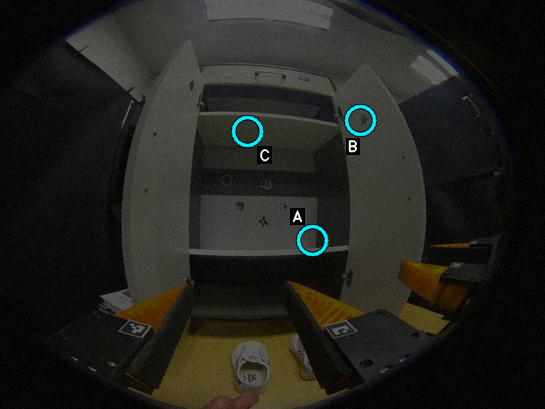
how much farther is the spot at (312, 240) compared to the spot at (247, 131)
Close to 16.9 centimeters.
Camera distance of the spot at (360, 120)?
Roughly 40.6 centimeters.
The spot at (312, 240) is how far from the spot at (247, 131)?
About 53.6 centimeters apart.
